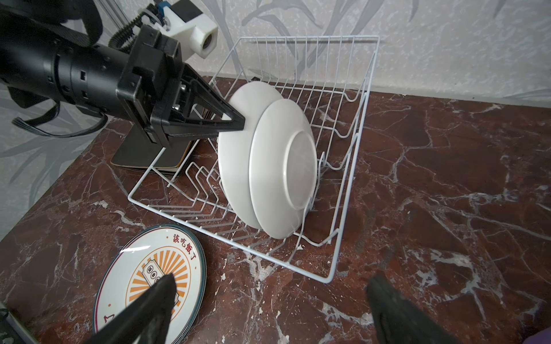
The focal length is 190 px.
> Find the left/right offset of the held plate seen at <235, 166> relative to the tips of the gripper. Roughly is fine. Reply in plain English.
Compared with the fingertips, the held plate seen at <235, 166> sits off to the side by 4 centimeters left.
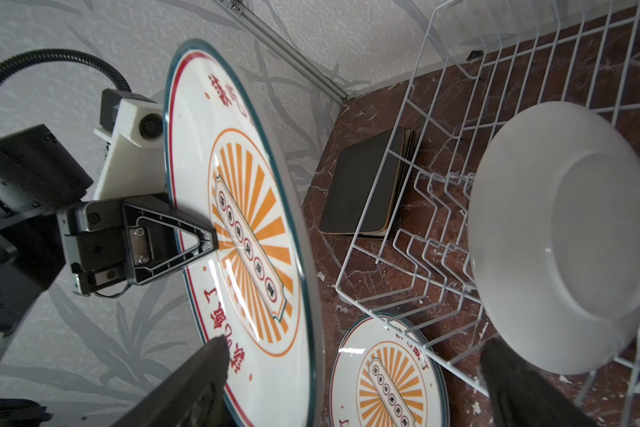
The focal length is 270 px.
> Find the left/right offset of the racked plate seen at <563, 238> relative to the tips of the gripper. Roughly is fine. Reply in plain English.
Compared with the fingertips, the racked plate seen at <563, 238> sits off to the side by 15 centimeters right.
